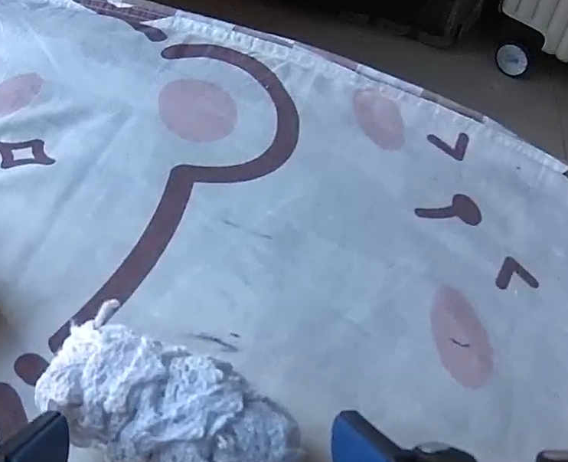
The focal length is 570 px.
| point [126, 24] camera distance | 0.33 meters |
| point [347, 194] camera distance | 0.28 meters |
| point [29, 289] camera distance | 0.21 meters |
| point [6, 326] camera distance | 0.19 meters |
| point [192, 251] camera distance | 0.24 meters |
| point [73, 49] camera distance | 0.31 meters |
